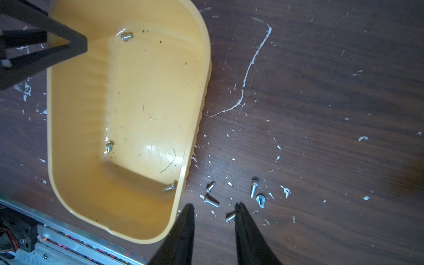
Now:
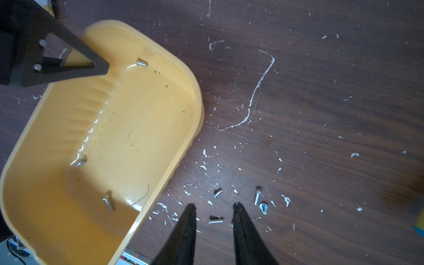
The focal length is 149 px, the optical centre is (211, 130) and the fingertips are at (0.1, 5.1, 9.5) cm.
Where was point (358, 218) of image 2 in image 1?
[364, 207]
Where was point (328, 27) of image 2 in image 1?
out of view
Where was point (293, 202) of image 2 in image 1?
[293, 193]
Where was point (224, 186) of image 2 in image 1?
[216, 179]
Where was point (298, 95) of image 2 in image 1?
[299, 71]
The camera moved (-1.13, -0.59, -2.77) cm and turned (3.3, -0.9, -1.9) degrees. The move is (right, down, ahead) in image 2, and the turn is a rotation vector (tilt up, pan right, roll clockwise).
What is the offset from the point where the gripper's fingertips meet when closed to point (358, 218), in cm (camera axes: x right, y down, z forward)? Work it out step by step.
Same point in image 1: (364, 207)
Lens distortion: small
With the camera's turn undone = (364, 207) rotated by (-3.3, 0.9, 1.9) degrees = (371, 225)
Disparity in x = 371 - 358 = 13 px
Pixels from centre = 371 - 211 = 160 px
Depth = (focal length * move right - pixels from centre * move ahead) / disparity = (149 * (-1.13) - 160 * (-2.77)) / 13 = (-168.37 - (-443.2)) / 13 = 274.83 / 13 = 21.1 cm
Right of the camera ≈ 20.8 cm
Down from the camera ≈ 11.6 cm
Offset = (right, down, depth) - fingertips = (20.8, 11.6, 21.1) - (0.1, 5.1, 9.5) = (20.7, 6.5, 11.6) cm
Would the fingertips close on that exact spot? no
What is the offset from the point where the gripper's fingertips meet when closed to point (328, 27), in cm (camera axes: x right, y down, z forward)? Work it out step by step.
Same point in image 1: out of view, so can't triangulate
Estimated depth ≈ 18.6 cm
Right of the camera ≈ 14.6 cm
Down from the camera ≈ -12.1 cm
Offset = (right, down, depth) - fingertips = (14.6, -12.1, 18.6) - (0.1, 5.1, 9.5) = (14.5, -17.2, 9.1) cm
Would the fingertips close on that exact spot? no
